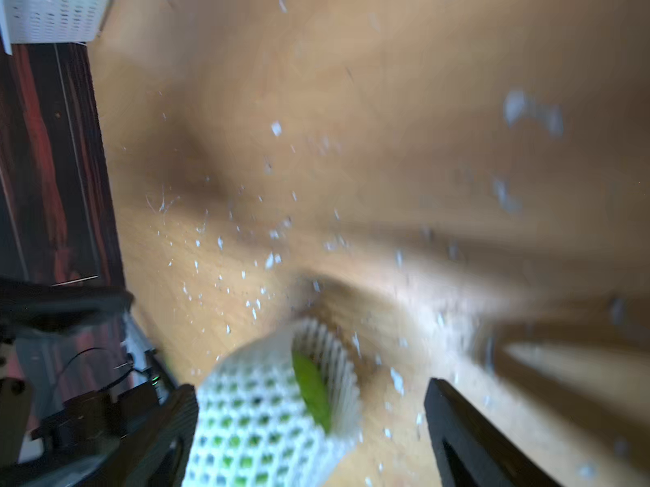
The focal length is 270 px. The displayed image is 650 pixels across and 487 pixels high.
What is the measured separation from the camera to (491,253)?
0.321 ft

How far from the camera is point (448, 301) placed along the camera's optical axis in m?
0.110

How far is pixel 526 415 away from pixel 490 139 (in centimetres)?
8.9

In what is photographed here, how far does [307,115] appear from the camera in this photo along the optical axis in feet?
0.463

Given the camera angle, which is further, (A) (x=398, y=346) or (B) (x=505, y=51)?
(A) (x=398, y=346)

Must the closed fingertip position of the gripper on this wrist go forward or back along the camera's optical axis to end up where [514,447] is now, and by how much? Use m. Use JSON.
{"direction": "back", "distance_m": 0.026}

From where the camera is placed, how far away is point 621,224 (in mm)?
77

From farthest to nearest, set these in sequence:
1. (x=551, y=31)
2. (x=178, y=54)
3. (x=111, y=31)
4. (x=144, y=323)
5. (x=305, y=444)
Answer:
(x=144, y=323) → (x=111, y=31) → (x=178, y=54) → (x=305, y=444) → (x=551, y=31)

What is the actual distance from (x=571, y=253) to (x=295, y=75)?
0.441 feet

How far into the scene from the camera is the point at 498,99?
8.9cm

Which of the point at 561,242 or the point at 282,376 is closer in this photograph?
the point at 561,242

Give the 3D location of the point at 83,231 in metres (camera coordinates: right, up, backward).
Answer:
(-0.540, 0.025, -0.571)

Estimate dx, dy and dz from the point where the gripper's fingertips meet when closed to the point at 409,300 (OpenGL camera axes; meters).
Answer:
(0.042, 0.027, -0.026)

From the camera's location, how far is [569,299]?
87 millimetres

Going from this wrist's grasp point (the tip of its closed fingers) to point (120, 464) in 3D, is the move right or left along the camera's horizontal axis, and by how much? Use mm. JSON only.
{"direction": "left", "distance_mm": 43}

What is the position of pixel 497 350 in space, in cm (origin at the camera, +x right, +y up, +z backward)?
(6.1, -3.6, -10.2)

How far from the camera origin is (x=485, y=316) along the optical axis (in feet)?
0.338

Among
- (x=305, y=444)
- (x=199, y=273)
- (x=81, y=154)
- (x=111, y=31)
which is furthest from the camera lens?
(x=81, y=154)

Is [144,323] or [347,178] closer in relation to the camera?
[347,178]

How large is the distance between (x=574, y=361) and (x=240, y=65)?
208 mm

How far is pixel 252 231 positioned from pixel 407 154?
0.402ft

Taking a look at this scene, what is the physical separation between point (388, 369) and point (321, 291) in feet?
0.164

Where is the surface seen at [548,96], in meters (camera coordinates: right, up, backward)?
(0.063, 0.039, -0.081)

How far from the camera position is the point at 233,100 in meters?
0.182

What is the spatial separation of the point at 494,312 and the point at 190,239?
0.269 m

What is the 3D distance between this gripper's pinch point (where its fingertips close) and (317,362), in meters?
0.052

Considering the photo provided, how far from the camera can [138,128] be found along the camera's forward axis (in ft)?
1.088
